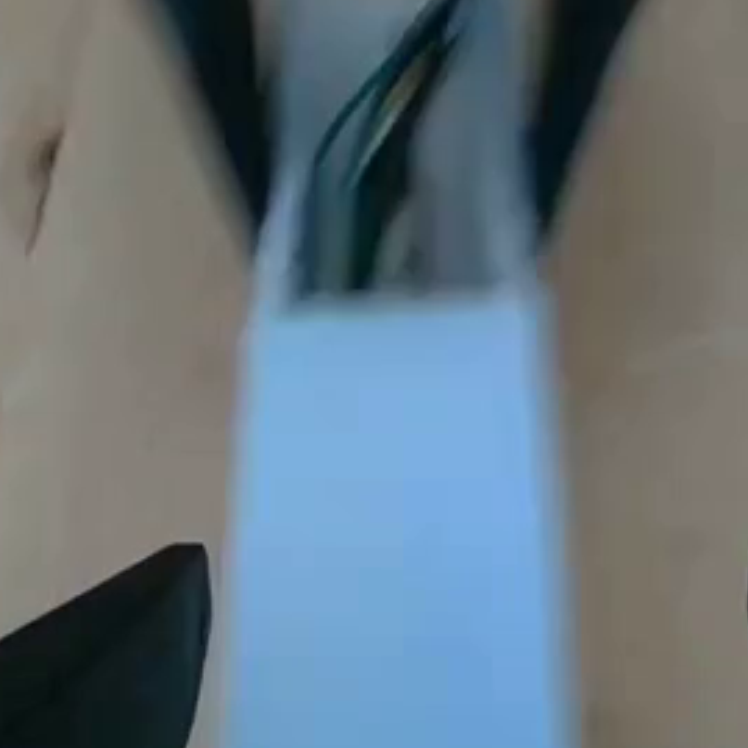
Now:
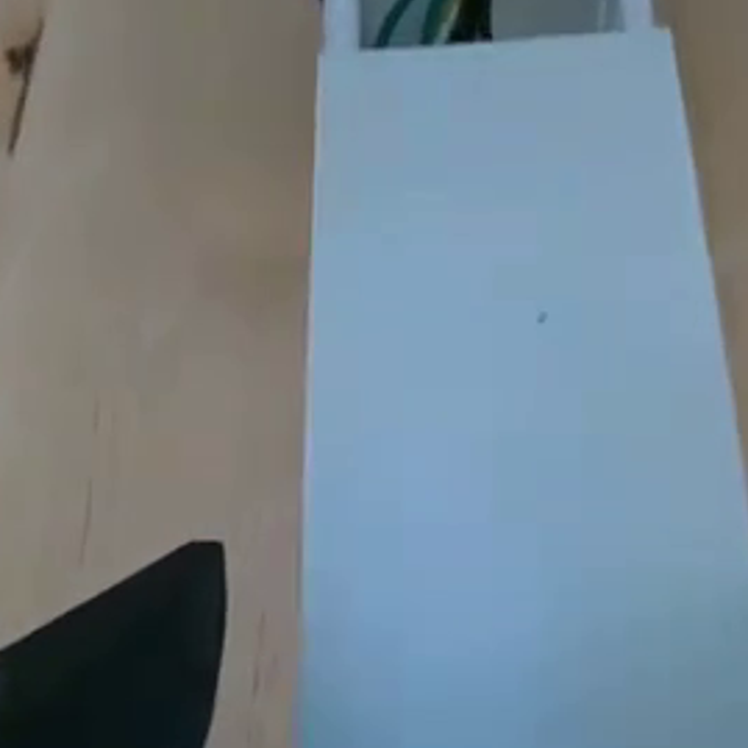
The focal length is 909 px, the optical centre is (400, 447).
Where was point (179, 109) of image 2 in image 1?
[178, 215]
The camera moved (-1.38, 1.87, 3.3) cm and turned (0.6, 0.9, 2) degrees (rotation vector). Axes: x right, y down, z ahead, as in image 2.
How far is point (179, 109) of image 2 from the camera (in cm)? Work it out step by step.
In image 1: (178, 215)
Lens distortion: small
Without the rotation = (178, 215) rotated by (-0.6, -0.9, -2) degrees = (156, 232)
Disparity in y = 232 - 109 = 123 px
Pixels from centre = 232 - 447 = -215 px
Depth = (focal length × move down - pixels from centre × move ahead) / disparity = (909 × 1.87 - (-215) × 3.3) / 123 = (1699.83 - (-709.5)) / 123 = 2409.33 / 123 = 19.6 cm
